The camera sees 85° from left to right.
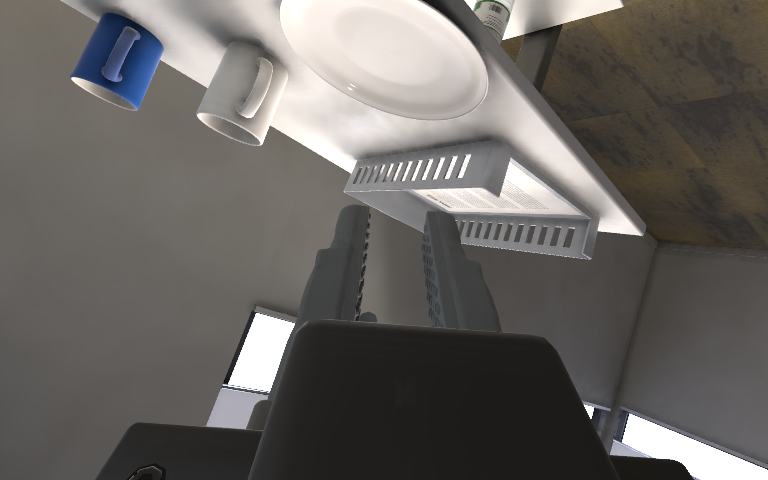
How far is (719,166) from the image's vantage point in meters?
1.785

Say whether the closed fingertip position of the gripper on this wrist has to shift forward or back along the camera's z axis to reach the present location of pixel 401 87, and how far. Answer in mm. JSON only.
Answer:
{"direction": "forward", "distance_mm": 279}

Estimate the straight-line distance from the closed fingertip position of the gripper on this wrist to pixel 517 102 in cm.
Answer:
30.2

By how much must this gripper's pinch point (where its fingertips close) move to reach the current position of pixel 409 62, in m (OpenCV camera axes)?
(0.019, -0.162, 0.230)

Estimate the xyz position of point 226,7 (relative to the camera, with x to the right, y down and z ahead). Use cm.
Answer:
(-16.0, -23.6, 43.0)

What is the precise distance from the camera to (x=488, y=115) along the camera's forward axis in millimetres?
455

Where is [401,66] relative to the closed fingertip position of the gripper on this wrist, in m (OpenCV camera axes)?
(0.012, -0.163, 0.242)

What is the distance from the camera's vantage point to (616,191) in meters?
0.558

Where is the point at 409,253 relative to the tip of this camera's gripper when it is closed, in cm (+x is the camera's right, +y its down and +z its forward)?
(9.9, 6.0, 156.3)

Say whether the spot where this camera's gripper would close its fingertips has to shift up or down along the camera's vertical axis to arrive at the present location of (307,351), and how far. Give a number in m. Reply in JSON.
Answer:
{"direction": "down", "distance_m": 0.017}

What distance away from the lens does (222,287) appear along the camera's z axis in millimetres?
1334

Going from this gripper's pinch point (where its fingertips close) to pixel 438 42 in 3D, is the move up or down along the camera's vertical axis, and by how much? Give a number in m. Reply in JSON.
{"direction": "up", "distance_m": 0.160}

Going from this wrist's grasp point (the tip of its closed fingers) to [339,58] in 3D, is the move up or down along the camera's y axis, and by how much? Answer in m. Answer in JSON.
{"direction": "up", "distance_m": 0.181}

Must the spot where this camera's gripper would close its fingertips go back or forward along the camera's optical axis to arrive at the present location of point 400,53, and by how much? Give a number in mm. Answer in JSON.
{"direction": "forward", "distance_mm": 221}

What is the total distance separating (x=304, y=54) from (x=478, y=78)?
0.181 metres

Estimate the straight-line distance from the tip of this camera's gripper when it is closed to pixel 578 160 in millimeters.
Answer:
394

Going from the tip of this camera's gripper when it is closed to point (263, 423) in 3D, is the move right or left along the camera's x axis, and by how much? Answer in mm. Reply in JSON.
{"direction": "left", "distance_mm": 25}

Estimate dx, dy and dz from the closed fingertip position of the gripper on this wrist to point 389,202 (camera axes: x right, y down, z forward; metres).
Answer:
(0.006, -0.068, 0.656)

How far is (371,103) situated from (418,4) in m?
0.185

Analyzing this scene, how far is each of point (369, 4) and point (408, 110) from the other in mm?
147
